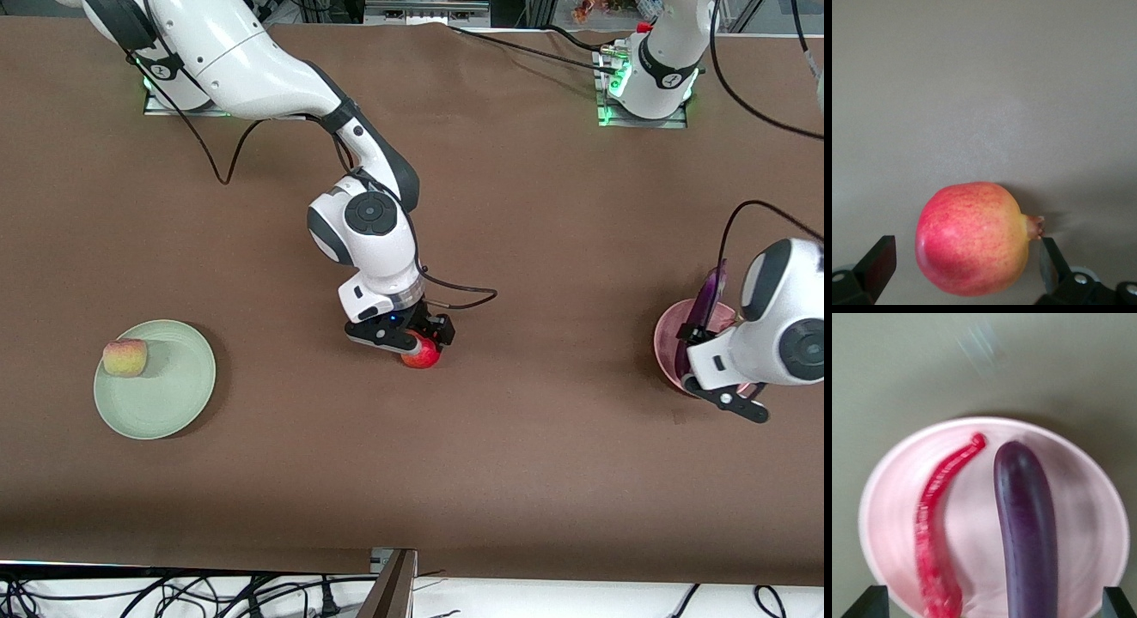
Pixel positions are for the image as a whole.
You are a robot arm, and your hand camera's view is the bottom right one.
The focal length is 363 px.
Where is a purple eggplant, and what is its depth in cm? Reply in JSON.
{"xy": [1028, 547], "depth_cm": 24.4}
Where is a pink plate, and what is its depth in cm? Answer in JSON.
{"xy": [1090, 527], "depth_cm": 27.1}
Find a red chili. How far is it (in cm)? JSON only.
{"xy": [934, 527], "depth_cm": 27.4}
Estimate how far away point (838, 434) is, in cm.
27.1
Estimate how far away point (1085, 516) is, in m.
0.269
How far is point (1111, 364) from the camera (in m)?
0.237
